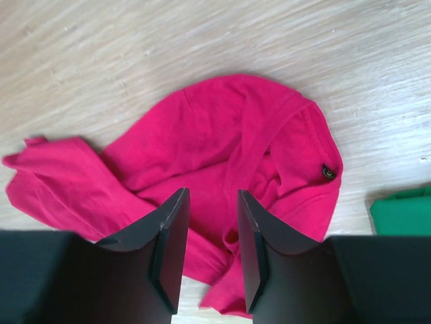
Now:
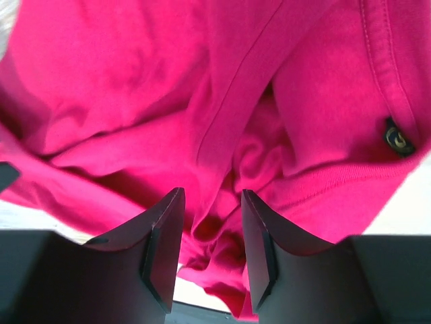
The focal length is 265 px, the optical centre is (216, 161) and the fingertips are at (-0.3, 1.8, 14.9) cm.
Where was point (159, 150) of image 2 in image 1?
[210, 183]
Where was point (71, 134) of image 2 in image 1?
[156, 176]
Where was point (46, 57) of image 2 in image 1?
[151, 136]
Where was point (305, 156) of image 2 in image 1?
[288, 184]
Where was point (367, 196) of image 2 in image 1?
[322, 206]
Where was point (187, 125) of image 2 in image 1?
[228, 168]
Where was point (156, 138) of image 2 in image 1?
[209, 176]
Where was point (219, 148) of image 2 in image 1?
[243, 180]
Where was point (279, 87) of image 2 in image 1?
[272, 150]
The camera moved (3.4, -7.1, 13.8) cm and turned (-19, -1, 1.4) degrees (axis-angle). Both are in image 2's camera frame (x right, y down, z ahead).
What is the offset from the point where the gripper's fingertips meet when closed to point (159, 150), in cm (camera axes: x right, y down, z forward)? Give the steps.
In image 1: (210, 183)
Lens distortion: small
With the camera's turn undone = (210, 183) rotated by (19, 1, -1.4) degrees = (214, 94)
Parallax in y = 94 - 150 = -56 px
Pixels from centre = 94 - 161 = -67 px
Depth = (focal length × move down - pixels from centre × move ahead) / parallax = (265 × (-7.1) - (-67) × 13.8) / (-56) = (-1881.5 - (-924.6)) / (-56) = -956.9 / (-56) = 17.1 cm
Right of the camera = (x - centre x) × depth / focal length = (159 - 216) × 17.1 / 265 = -3.7 cm
Down from the camera = (y - centre y) × depth / focal length = (150 - 161) × 17.1 / 265 = -0.7 cm
Offset = (right, down, depth) - fingertips = (-3.7, -0.7, 17.1) - (-0.3, 1.8, 14.9) = (-3.4, -2.5, 2.2) cm
If I closed now, would that point be between the fingertips? no
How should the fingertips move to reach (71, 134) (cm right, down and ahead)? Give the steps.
In image 1: (156, 176)
Lens distortion: small
With the camera's turn undone = (156, 176) rotated by (19, 1, -1.4) degrees = (158, 88)
Parallax in x = 158 - 71 = 87 px
Pixels from centre = 158 - 216 = -58 px
Depth = (focal length × move right - pixels from centre × move ahead) / parallax = (265 × 3.4 - (-58) × 13.8) / 87 = (901 - (-800.4)) / 87 = 1701.4 / 87 = 19.6 cm
Right of the camera = (x - centre x) × depth / focal length = (71 - 216) × 19.6 / 265 = -10.7 cm
Down from the camera = (y - centre y) × depth / focal length = (134 - 161) × 19.6 / 265 = -2.0 cm
Offset = (right, down, depth) - fingertips = (-10.7, -2.0, 19.6) - (-0.3, 1.8, 14.9) = (-10.4, -3.8, 4.7) cm
If I closed now, would that point be between the fingertips? no
